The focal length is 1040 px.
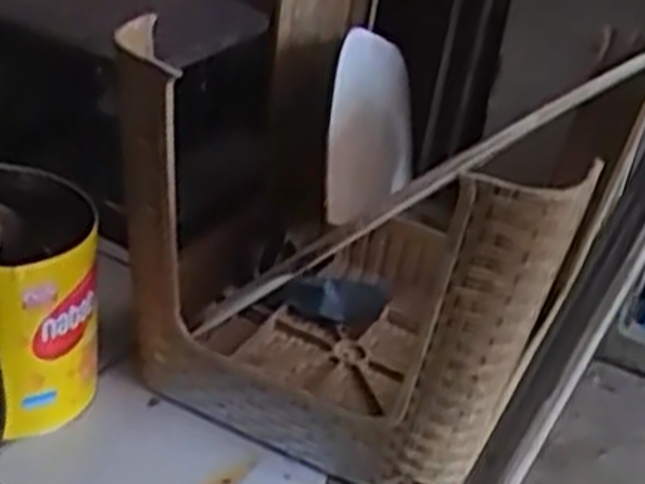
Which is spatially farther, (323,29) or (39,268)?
(323,29)

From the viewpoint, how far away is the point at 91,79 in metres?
0.917

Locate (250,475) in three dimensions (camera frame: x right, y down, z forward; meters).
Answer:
(-0.055, 0.179, 0.783)

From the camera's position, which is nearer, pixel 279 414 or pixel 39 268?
pixel 39 268

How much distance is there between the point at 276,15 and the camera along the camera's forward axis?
2.938 feet

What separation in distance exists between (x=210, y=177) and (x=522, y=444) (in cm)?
58.6

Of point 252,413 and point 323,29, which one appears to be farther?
point 323,29

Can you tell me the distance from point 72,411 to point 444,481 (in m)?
0.286

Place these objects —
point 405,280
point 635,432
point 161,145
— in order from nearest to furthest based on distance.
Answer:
point 161,145 → point 635,432 → point 405,280

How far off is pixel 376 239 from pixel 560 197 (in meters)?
0.431

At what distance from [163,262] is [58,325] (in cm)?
8.8

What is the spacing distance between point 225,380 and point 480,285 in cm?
23.7

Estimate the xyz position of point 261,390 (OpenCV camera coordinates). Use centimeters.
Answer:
(-4.6, 11.3, 78.1)

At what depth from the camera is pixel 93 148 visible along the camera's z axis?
0.962 metres

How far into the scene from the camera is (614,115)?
3.025 ft

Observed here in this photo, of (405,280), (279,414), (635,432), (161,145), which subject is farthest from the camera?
(405,280)

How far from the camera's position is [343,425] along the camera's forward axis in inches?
29.77

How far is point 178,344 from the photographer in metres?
0.794

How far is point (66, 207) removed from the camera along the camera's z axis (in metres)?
0.783

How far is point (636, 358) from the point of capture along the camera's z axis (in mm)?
1005

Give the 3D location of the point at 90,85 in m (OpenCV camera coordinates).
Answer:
(-0.204, -0.136, 0.923)

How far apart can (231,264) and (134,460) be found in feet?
0.897

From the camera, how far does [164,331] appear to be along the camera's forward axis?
793mm
